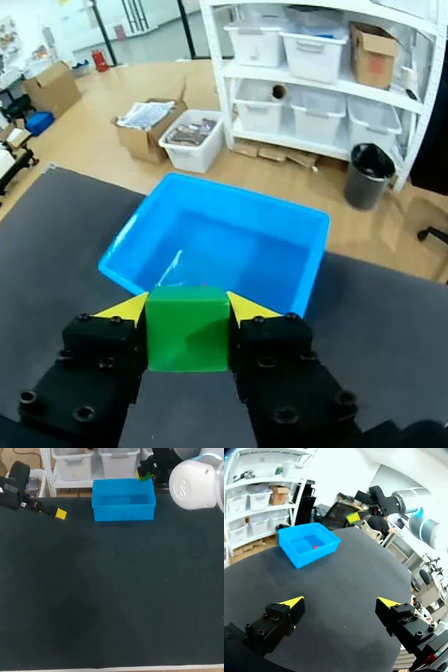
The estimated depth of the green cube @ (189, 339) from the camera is 9.6 centimeters.
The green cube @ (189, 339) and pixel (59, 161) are 224.9 centimeters apart.
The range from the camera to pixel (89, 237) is 38.0 centimeters.
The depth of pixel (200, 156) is 138.5 centimeters.
